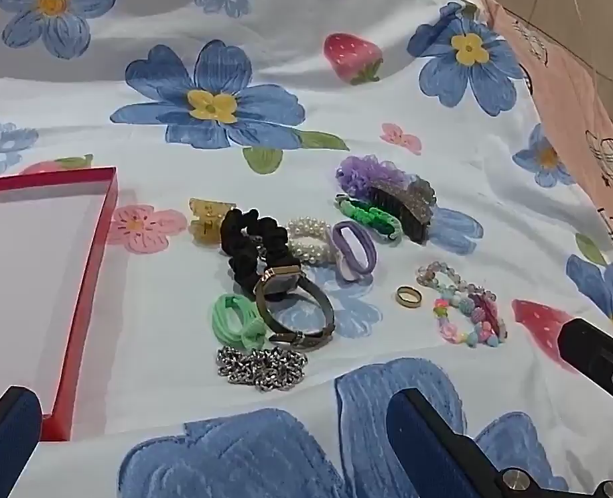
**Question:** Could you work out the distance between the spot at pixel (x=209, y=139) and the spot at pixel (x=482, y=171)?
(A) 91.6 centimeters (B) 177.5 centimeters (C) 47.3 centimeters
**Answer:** C

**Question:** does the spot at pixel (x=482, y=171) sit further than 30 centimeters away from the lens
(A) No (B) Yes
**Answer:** B

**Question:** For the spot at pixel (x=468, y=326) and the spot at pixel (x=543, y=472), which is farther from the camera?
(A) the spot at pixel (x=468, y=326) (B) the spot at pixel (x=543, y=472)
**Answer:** A

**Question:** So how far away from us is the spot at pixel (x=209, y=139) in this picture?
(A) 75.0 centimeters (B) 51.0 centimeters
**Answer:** B

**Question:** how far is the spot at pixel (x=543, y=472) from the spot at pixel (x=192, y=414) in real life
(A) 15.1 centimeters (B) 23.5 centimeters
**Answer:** B

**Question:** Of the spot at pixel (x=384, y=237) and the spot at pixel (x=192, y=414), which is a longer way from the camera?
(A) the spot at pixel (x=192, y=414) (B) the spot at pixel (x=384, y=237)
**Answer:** B

